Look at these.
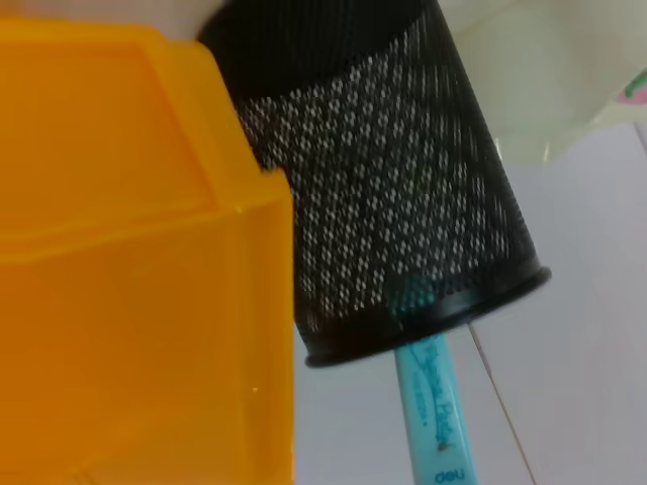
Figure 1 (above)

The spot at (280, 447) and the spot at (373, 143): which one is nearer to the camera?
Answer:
I'd say the spot at (280, 447).
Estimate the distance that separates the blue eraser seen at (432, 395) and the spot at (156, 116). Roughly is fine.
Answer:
It's about 10 cm.
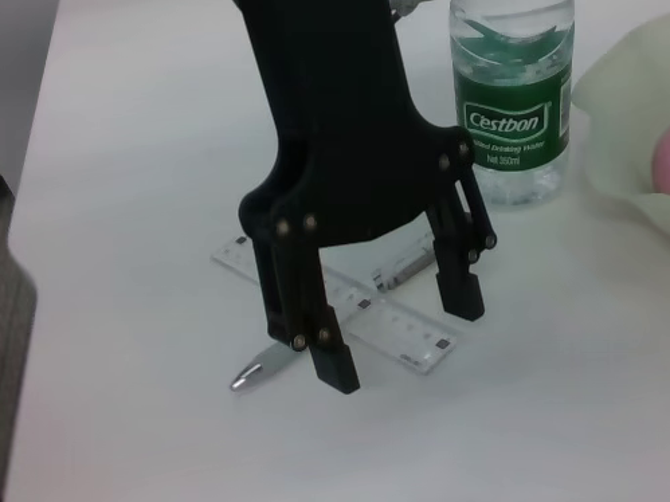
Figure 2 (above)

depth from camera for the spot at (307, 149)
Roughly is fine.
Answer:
I'd estimate 27 cm.
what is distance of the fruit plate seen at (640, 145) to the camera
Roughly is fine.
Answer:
I'd estimate 42 cm.
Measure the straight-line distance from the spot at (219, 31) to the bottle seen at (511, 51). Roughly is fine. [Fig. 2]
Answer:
Best guess: 33 cm.
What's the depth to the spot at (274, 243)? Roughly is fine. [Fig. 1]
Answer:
That's 12 cm.
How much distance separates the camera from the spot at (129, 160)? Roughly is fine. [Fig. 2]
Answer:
Roughly 53 cm.
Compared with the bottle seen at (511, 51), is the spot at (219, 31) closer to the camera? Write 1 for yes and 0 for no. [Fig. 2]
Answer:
0
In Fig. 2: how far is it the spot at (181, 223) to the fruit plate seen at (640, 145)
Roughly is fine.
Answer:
approx 26 cm
